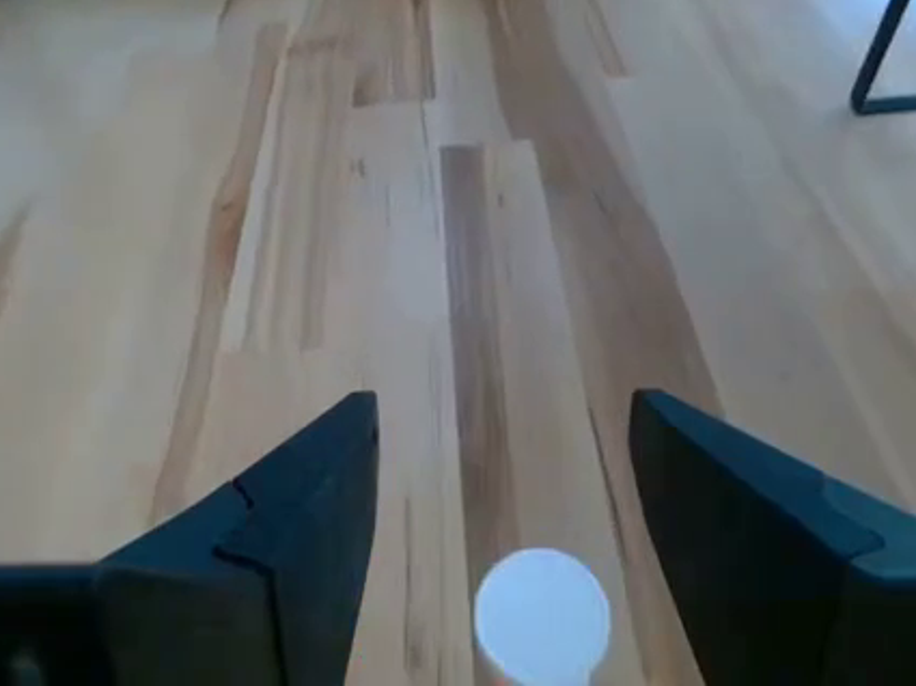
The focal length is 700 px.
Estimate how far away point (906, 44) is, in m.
0.36
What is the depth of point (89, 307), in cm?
27.6
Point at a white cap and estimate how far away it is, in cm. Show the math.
Position in the image: (544, 613)
Edges: (475, 616), (608, 616)
Size in the image = 608 - 475 = 133 px
Physical size ≈ 2.5 cm
Distance from the camera = focal length · physical size / size in the image = 700 · 2.5 / 133 = 13.2 cm
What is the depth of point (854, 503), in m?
0.07
